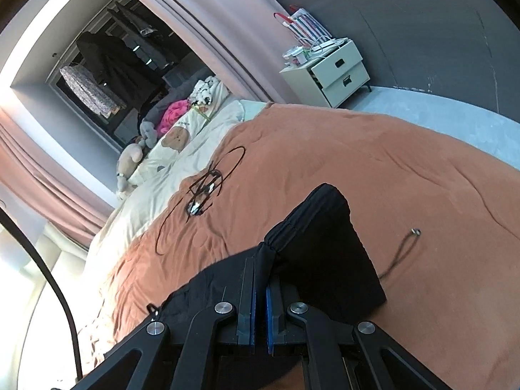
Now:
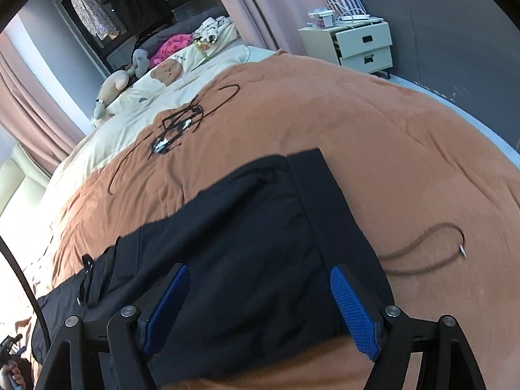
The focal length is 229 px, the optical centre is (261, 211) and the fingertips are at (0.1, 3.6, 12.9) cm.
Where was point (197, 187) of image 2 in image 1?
[234, 234]
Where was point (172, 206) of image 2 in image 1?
[218, 252]
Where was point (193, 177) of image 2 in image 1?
[229, 228]
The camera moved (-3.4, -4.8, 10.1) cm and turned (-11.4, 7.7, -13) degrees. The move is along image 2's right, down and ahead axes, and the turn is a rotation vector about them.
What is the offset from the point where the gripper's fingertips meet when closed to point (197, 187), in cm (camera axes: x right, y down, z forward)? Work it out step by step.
In image 1: (234, 234)
Lens distortion: small
With the camera's turn undone = (234, 234) rotated by (11.4, -7.7, 13) degrees = (203, 178)
Disparity in y = 178 - 187 = -9 px, too small to triangulate
Estimated depth ~ 31.4 cm
Right of the camera ~ -9.1 cm
Down from the camera ~ -3.4 cm
Offset = (right, down, depth) - fingertips = (-9.1, -3.4, 31.4) - (0.1, 3.6, 12.9) = (-9.2, -7.0, 18.5) cm
Is that point where the fingertips would close? no
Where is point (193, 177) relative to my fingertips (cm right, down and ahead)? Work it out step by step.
In image 1: (229, 228)
Lens distortion: small
With the camera's turn undone = (229, 228) rotated by (11.4, -7.7, 13) degrees = (199, 171)
Disparity in x = 199 - 193 = 6 px, too small to triangulate
Estimated depth ~ 33.1 cm
Right of the camera ~ -10.3 cm
Down from the camera ~ -5.0 cm
Offset = (right, down, depth) - fingertips = (-10.3, -5.0, 33.1) - (0.1, 3.6, 12.9) = (-10.4, -8.6, 20.2) cm
Is that point where the fingertips would close? no
